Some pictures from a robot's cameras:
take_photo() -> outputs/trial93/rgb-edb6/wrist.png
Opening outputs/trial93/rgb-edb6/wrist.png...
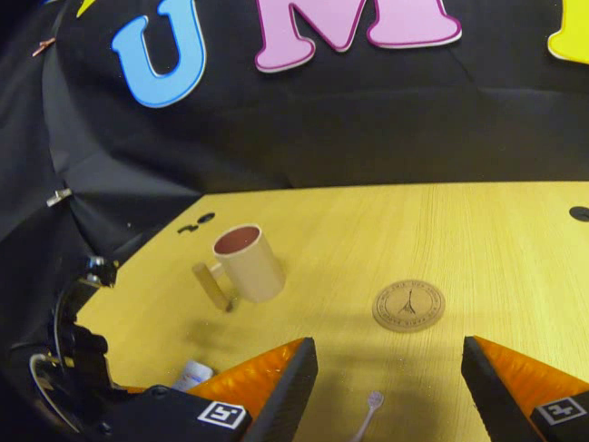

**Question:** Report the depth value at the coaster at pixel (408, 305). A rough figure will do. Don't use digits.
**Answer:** Thirty-one centimetres.

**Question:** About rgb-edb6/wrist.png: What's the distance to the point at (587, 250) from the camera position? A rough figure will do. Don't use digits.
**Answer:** Twenty-five centimetres.

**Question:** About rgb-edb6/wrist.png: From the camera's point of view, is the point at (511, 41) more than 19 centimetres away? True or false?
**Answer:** True.

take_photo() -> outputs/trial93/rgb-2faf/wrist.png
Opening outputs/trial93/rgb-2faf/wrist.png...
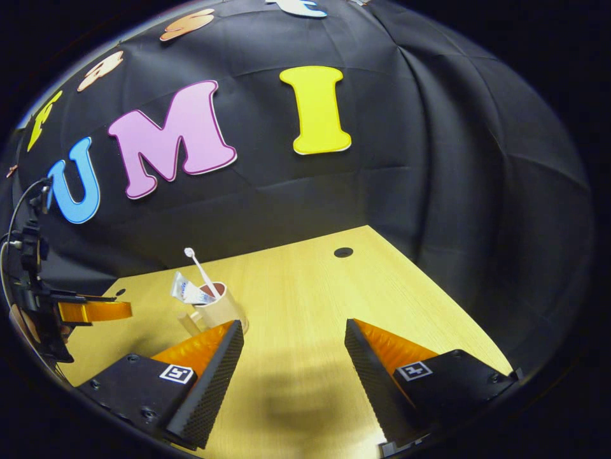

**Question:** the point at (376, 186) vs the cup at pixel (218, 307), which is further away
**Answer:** The point at (376, 186).

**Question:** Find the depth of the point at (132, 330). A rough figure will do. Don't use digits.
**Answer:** Thirty-one centimetres.

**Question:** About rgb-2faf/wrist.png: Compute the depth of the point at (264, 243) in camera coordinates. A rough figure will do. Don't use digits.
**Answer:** Sixty-four centimetres.

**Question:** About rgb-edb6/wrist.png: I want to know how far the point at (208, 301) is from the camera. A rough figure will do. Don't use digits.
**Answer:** Forty-four centimetres.

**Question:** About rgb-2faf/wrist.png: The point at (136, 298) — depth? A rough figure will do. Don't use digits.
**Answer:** Forty-five centimetres.

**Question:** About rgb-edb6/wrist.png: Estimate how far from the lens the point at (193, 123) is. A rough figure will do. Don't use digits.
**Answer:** Sixty-five centimetres.

